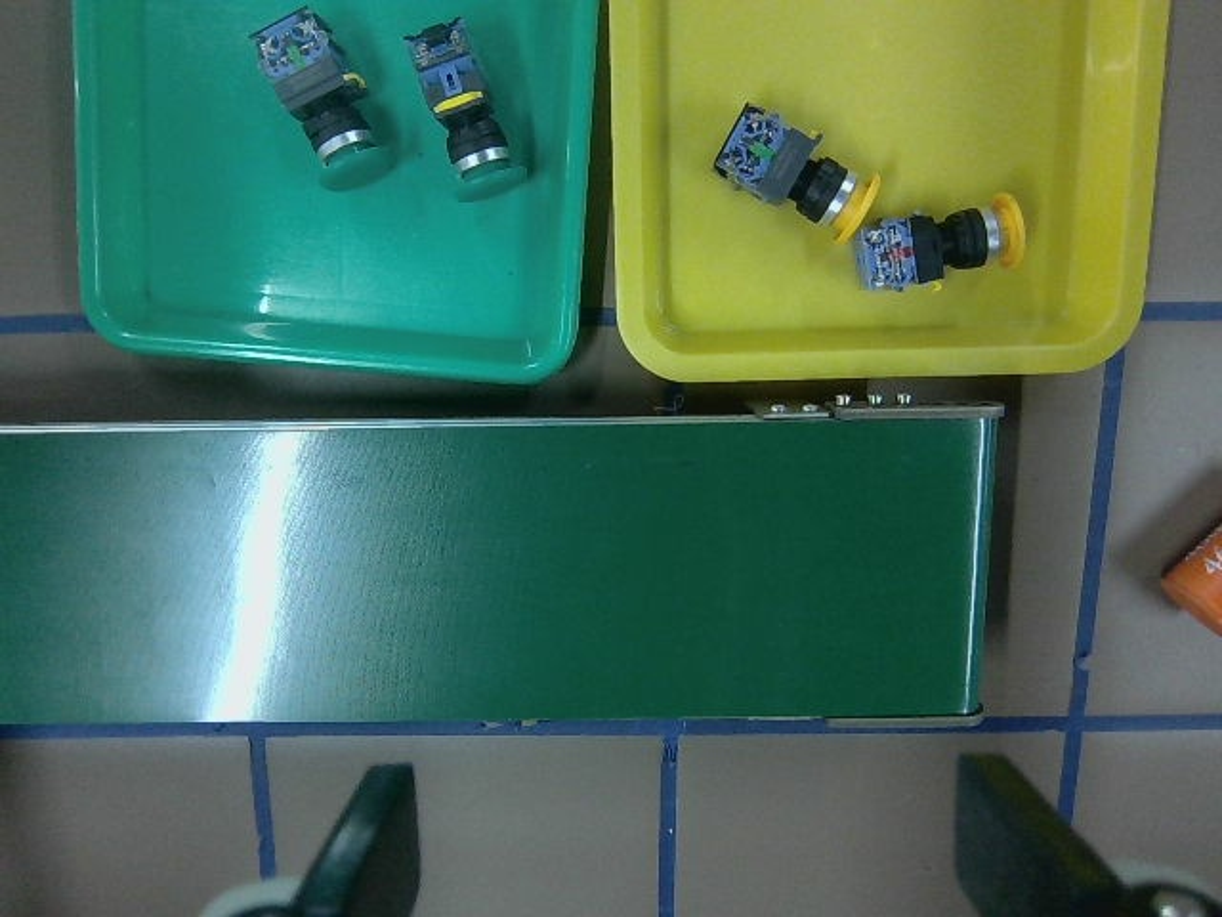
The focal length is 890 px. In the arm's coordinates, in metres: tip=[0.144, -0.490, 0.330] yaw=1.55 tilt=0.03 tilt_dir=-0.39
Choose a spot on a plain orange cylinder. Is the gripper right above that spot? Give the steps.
Plain orange cylinder: at (1194, 581)
Where the gripper would land: (646, 504)
Error right in the picture ≈ 0.300 m
Error up in the picture ≈ -0.062 m
Picture right, in the arm's axes = (cos(yaw), sin(yaw)) = (cos(1.55), sin(1.55)) = (0.021, 1.000)
Picture up, in the arm's axes = (-sin(yaw), cos(yaw)) = (-1.000, 0.021)
Move = error right × picture right + error up × picture up = 0.300 × (0.021, 1.000) + (-0.062) × (-1.000, 0.021) = (0.068, 0.299) m
New position = tip + move = (0.144, -0.490) + (0.068, 0.299) = (0.212, -0.191) m
Length of the move = √(0.068² + 0.299²) = 0.307 m
Lined up (within 0.02 m)? 0.307 ≥ 0.02, so no
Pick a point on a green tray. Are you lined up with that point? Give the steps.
Green tray: at (218, 249)
Where the gripper would land: (646, 504)
Error right in the picture ≈ -0.221 m
Error up in the picture ≈ 0.130 m
Picture right, in the arm's axes = (cos(yaw), sin(yaw)) = (cos(1.55), sin(1.55)) = (0.021, 1.000)
Picture up, in the arm's axes = (-sin(yaw), cos(yaw)) = (-1.000, 0.021)
Move = error right × picture right + error up × picture up = -0.221 × (0.021, 1.000) + 0.130 × (-1.000, 0.021) = (-0.135, -0.218) m
New position = tip + move = (0.144, -0.490) + (-0.135, -0.218) = (0.009, -0.708) m
Length of the move = √((-0.135)² + (-0.218)²) = 0.256 m
Lined up (within 0.02 m)? 0.256 ≥ 0.02, so no
